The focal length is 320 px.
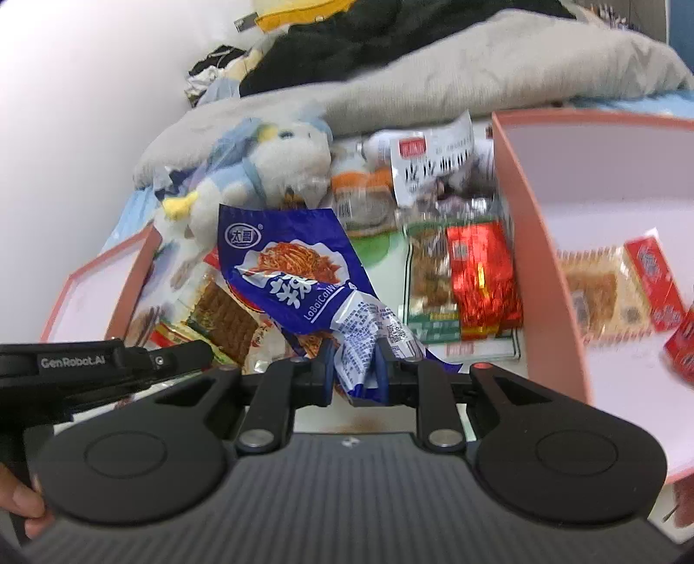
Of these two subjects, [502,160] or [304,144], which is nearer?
[502,160]

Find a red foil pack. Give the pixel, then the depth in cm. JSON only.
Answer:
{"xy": [482, 278], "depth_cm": 26.4}

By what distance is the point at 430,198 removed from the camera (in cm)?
33.1

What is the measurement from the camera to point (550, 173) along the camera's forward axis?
0.29 meters

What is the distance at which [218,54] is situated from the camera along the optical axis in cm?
155.9

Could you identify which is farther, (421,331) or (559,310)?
(421,331)

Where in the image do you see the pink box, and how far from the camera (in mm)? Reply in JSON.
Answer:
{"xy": [542, 243], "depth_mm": 158}

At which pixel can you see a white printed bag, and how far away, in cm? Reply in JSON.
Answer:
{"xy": [434, 161], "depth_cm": 35.9}

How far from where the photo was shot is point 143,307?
16.66 inches

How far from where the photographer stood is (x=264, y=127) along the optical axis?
41.5cm

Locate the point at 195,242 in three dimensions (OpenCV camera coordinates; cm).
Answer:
(-25.7, -4.3, 48.5)

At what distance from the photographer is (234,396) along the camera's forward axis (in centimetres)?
8.0

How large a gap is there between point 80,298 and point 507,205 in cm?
79.2

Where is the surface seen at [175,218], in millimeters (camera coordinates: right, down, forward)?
(-232, -66, 377)

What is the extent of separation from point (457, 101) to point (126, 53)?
165.9cm

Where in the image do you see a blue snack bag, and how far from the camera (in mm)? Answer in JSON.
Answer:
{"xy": [299, 278], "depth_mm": 151}

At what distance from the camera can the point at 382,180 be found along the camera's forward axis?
0.38 metres

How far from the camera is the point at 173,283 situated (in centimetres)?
43.4

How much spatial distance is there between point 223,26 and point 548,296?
2.31 m

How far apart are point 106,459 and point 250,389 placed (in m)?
0.05
